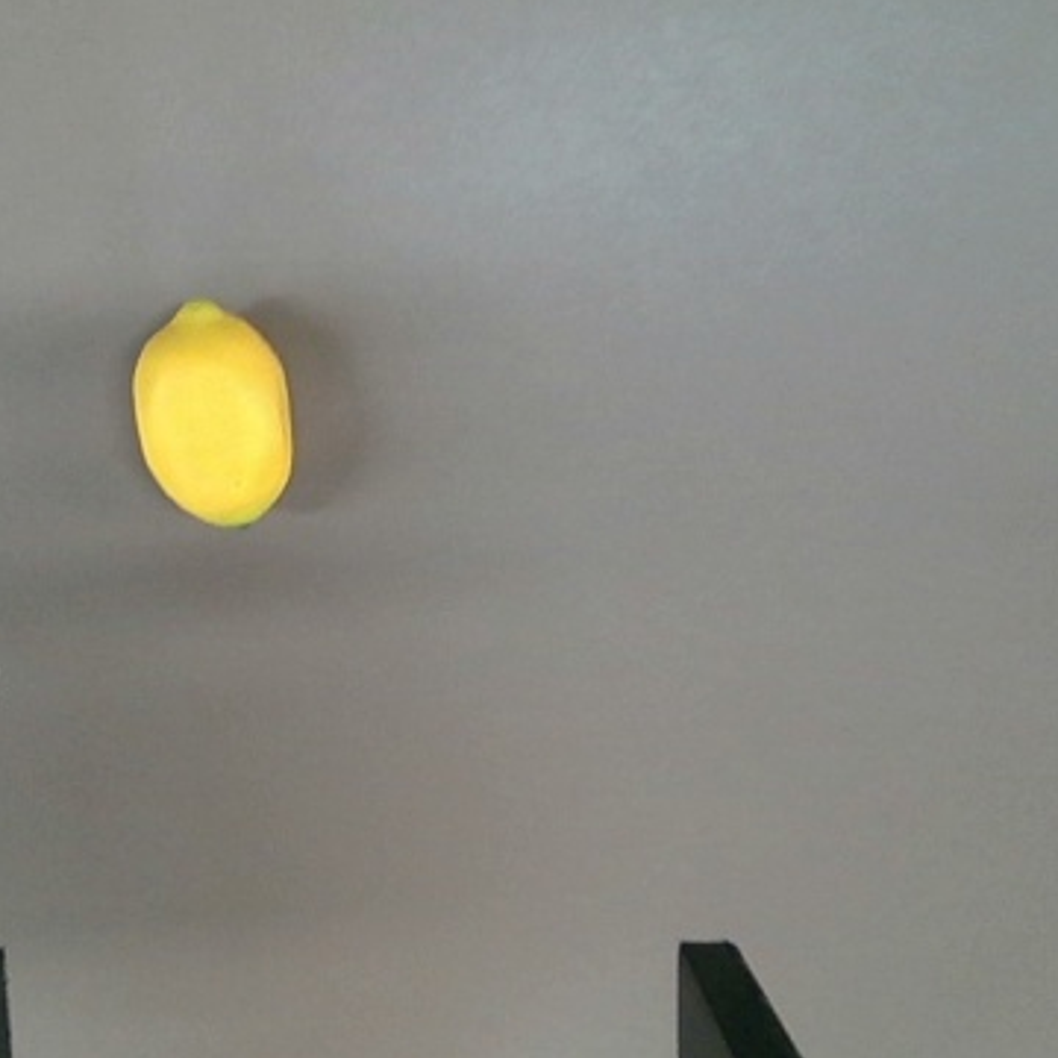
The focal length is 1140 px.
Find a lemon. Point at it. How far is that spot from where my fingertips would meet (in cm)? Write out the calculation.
Where the fingertips would meet: at (344, 965), depth ≈ 16.4 cm
Lemon: at (213, 383), depth ≈ 43.6 cm
Forward = object depth − fingertip depth = 43.6 − 16.4 = 27.2 cm
Right of the fingertips ≈ -6.8 cm
Down from the fingertips ≈ -12.4 cm
Distance = √(forward² + right² + down²) = √(27.2² + (-6.8)² + (-12.4)²) = 30.7 cm
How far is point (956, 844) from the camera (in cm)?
54.5
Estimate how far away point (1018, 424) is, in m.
0.488
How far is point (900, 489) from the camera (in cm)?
49.7
